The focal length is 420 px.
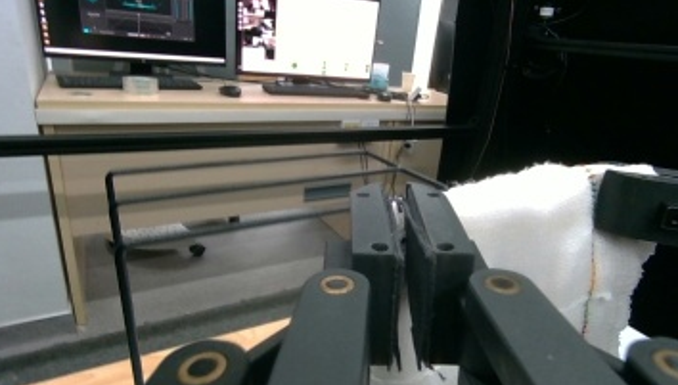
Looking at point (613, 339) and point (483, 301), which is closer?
point (483, 301)

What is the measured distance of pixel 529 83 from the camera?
1.47m

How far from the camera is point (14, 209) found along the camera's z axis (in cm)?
116.0

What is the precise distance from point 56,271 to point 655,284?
181.8cm

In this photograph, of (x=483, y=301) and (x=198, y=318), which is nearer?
(x=483, y=301)

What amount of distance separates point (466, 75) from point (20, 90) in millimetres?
1308

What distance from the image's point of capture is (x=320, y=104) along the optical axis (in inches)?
59.68

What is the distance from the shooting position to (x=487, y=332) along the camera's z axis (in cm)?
6.1

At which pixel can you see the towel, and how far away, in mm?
(542, 244), 161 mm

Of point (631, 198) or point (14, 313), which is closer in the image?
point (631, 198)

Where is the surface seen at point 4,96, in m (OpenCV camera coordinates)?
(-0.834, -0.239, 1.062)

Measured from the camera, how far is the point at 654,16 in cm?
113.6

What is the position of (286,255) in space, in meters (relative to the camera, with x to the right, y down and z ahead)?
(-0.240, 0.291, 1.920)

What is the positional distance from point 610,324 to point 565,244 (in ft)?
0.14

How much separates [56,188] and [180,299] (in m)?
0.58

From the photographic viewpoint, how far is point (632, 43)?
1.19 meters

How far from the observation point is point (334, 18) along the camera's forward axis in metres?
1.76

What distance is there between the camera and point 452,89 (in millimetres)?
1439
